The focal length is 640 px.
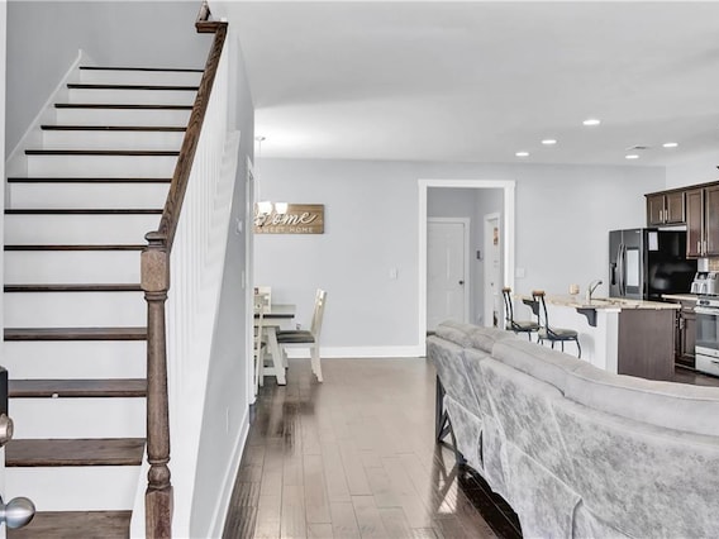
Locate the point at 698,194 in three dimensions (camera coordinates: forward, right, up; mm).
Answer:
(7501, 3940, 876)

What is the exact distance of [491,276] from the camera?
10.3 metres

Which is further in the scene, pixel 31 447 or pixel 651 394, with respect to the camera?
pixel 31 447

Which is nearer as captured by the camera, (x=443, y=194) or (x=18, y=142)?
(x=18, y=142)

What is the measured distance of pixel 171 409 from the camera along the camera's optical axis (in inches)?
73.8

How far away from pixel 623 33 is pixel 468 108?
1.89m

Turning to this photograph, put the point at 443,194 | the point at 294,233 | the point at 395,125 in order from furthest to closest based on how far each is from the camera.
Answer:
1. the point at 443,194
2. the point at 294,233
3. the point at 395,125

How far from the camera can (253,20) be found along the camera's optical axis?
362 centimetres

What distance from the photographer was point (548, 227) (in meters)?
8.55

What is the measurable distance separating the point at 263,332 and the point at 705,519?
17.2ft

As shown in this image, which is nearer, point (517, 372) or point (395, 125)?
point (517, 372)

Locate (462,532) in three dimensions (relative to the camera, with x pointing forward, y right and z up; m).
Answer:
(2.96, 0.48, -1.21)

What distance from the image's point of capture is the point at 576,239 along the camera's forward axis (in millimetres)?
8582

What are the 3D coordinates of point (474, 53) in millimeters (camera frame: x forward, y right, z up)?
(4107, 733, 1381)

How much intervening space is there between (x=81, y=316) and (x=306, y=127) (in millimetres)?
3916

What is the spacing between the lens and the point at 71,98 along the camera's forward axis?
4472mm

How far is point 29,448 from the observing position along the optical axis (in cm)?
225

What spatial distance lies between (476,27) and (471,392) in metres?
2.05

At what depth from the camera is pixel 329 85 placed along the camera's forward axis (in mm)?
4892

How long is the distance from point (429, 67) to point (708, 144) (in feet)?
14.4

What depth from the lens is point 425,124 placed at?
6.17 m

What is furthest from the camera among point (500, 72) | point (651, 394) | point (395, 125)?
point (395, 125)

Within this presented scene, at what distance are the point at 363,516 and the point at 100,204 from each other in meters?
2.14
